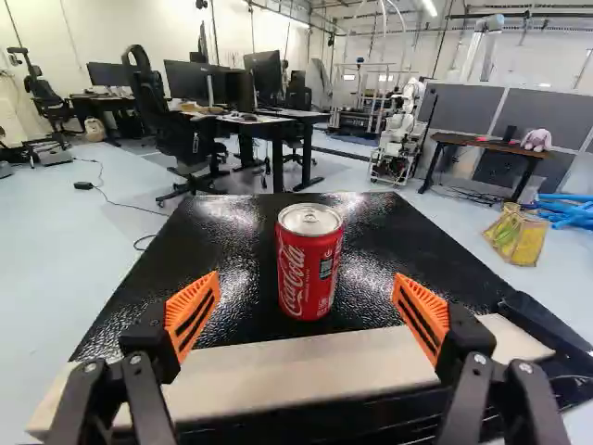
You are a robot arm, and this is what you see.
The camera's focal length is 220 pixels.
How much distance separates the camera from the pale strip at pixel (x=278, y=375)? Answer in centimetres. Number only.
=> 18.1
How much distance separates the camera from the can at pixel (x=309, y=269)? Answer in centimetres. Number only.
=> 18.5
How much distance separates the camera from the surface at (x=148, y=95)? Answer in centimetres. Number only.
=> 157.7
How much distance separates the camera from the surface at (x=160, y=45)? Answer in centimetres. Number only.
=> 454.9
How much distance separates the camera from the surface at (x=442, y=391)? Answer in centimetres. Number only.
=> 17.6
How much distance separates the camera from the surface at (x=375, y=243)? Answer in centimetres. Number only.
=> 34.7
